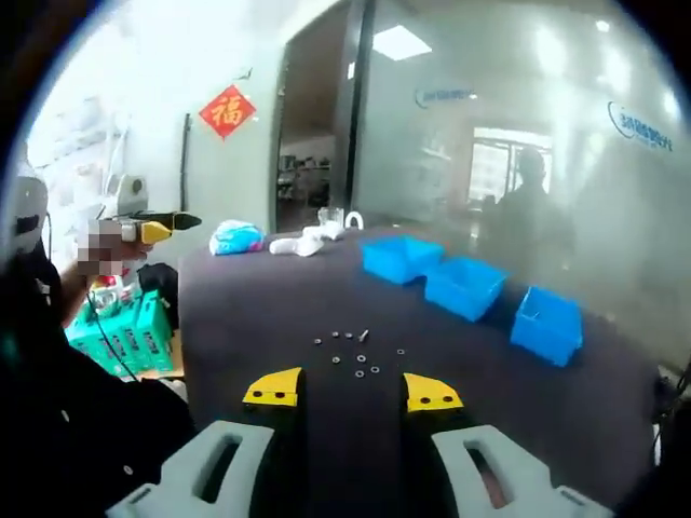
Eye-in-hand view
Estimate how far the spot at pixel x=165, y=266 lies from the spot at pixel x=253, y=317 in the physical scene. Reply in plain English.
57.4in or so.
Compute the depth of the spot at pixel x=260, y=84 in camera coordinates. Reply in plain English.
Maybe 47.6in.
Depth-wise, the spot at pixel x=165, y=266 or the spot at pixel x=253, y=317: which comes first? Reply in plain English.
The nearer one is the spot at pixel x=253, y=317.
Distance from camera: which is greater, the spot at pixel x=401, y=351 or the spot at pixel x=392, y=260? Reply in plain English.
The spot at pixel x=392, y=260 is the more distant one.
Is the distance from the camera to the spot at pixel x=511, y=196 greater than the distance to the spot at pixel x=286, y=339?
Yes.
